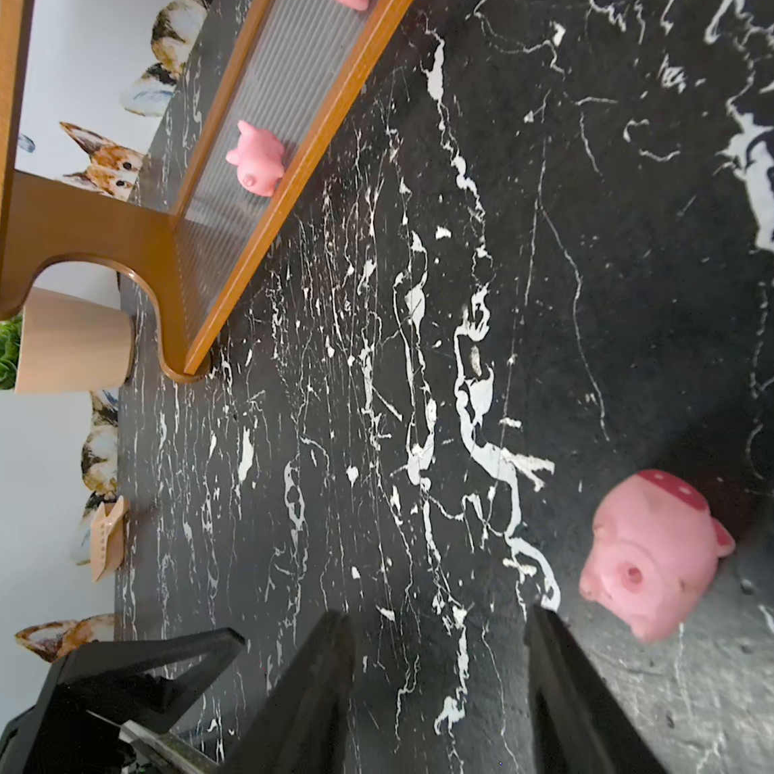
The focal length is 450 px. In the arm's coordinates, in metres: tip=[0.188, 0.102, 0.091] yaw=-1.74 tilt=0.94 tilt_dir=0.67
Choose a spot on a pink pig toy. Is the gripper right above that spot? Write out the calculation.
Pink pig toy: at (659, 549)
Spot straight below the gripper: (578, 575)
Error right in the picture: about 0.024 m
Error up in the picture: about 0.011 m
Picture right, in the arm's axes = (cos(yaw), sin(yaw)) = (cos(-1.74), sin(-1.74)) = (-0.168, -0.986)
Picture up, in the arm's axes = (-sin(yaw), cos(yaw)) = (0.986, -0.168)
Move = error right * picture right + error up * picture up = 0.024 * (-0.168, -0.986) + 0.011 * (0.986, -0.168) = (0.007, -0.026) m
New position = tip + move = (0.188, 0.102) + (0.007, -0.026) = (0.195, 0.076) m
Distance to move = sqrt(0.007^2 + (-0.026)^2) = 0.027 m
Lined up (within 0.02 m)? 0.027 >= 0.02, so no
